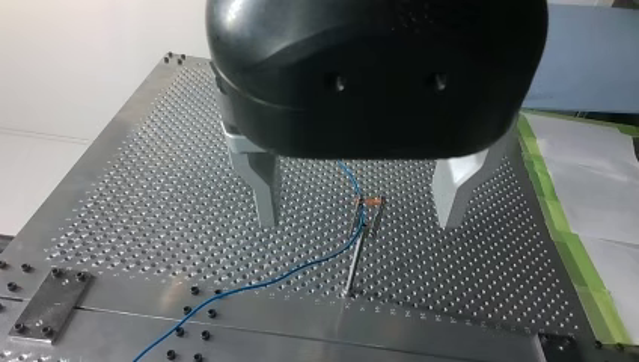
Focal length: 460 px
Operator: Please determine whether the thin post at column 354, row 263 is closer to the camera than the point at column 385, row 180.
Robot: Yes.
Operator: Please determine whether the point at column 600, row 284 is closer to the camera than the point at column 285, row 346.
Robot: No.
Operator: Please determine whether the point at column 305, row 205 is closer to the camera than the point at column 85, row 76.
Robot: Yes.
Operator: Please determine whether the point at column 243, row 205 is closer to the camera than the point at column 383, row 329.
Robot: No.
